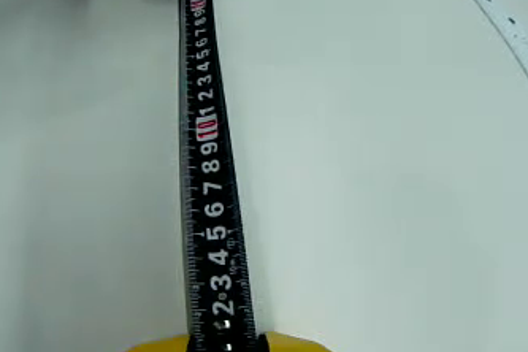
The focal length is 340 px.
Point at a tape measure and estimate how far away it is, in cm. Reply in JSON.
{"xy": [221, 317], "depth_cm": 11.4}
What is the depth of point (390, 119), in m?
0.170
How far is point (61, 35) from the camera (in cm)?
20.1
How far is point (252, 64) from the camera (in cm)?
18.5
